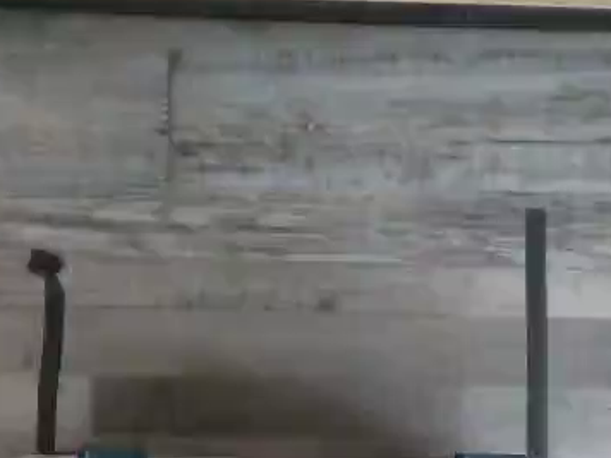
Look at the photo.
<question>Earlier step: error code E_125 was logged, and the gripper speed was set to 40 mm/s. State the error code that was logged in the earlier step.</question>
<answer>The error code logged was E_125.</answer>
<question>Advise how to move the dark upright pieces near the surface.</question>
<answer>Slowly, without scraping the surface</answer>
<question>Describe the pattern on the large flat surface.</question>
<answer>Streaky, weathered wood grain</answer>
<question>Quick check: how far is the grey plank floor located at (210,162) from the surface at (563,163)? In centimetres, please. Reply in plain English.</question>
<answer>~33.4 cm</answer>
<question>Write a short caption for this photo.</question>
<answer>Wrist-camera view of a grey wood-look surface</answer>
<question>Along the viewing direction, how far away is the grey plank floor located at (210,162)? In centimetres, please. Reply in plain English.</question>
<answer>Somewhere near 99.2 cm.</answer>
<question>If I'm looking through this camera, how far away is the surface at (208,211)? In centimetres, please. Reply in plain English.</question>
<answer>98.8 cm, roughly.</answer>
